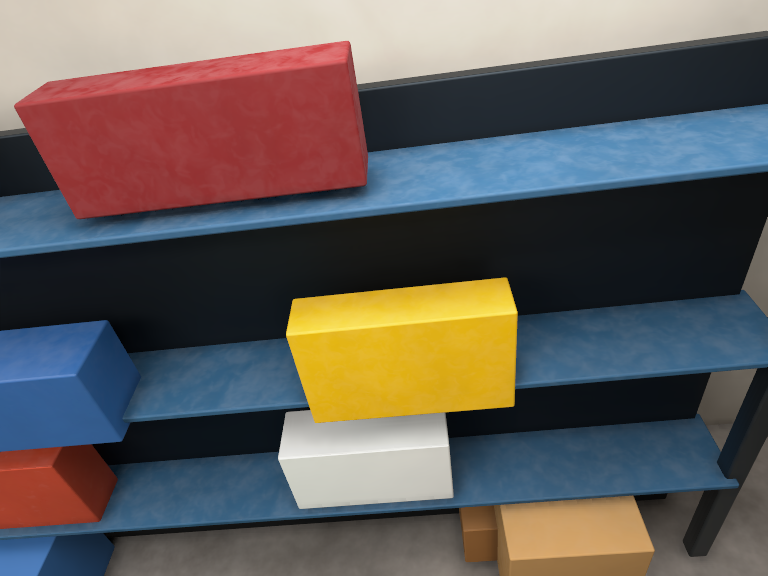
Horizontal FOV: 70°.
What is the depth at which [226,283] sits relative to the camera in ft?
4.426

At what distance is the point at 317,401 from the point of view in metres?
1.262

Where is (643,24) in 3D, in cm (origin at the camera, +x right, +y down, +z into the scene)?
(60.1, -61.1, 126.0)

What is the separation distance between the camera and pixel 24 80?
1.334 metres

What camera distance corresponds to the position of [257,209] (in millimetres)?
1002

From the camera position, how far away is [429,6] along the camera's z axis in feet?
4.051

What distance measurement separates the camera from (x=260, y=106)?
0.882m

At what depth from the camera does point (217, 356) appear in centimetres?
144.4

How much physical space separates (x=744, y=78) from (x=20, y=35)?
1.569 meters

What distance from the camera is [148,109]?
0.884m

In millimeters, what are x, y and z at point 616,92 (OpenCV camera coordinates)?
(453, -381, 1059)

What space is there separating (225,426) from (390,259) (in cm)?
82.0

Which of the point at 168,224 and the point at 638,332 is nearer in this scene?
the point at 168,224

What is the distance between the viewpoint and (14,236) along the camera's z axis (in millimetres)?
1041

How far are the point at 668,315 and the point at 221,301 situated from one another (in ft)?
3.681

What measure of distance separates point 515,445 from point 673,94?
108.4 cm

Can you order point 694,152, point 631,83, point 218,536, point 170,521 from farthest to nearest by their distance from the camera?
point 218,536
point 170,521
point 631,83
point 694,152

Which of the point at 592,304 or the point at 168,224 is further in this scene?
the point at 592,304

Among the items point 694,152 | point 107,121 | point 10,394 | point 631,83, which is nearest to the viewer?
point 107,121

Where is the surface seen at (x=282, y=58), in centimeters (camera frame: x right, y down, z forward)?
(-16.6, -37.6, 89.0)

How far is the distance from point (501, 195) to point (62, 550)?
185.3 cm

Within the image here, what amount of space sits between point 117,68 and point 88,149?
510mm
